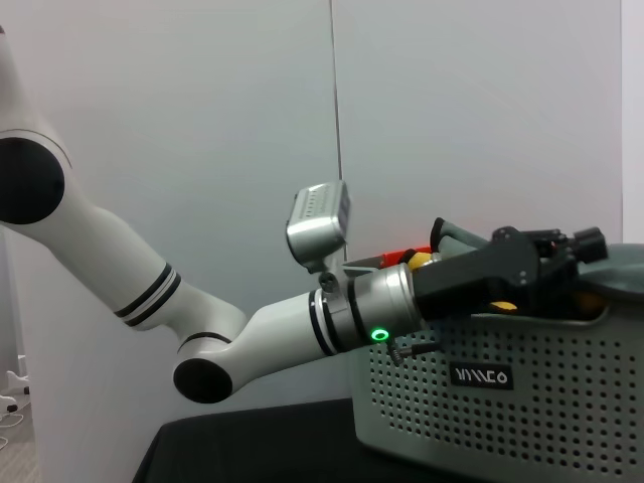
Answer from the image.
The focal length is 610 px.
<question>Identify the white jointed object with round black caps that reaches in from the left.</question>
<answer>It is a robot arm.</answer>
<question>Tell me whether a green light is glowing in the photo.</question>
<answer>Yes, a green light is glowing.</answer>
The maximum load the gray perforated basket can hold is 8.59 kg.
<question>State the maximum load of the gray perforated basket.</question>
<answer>The gray perforated basket can hold a maximum load of 8.59 kg.</answer>
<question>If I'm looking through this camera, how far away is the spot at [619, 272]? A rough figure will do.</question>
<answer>46 centimeters</answer>
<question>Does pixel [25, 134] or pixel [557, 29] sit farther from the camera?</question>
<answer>Pixel [557, 29]</answer>
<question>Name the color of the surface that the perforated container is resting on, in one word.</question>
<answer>Black</answer>
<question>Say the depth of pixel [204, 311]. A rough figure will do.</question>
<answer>51 centimeters</answer>
